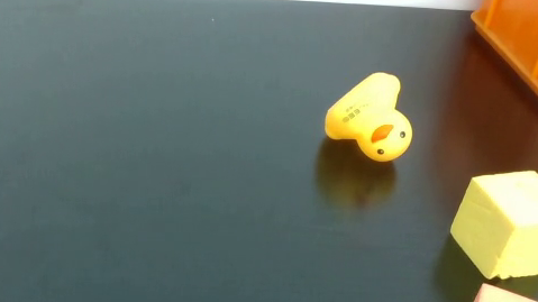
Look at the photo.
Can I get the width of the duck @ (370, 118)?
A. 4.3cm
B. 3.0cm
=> A
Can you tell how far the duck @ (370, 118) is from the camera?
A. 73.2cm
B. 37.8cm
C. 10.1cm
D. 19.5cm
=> B
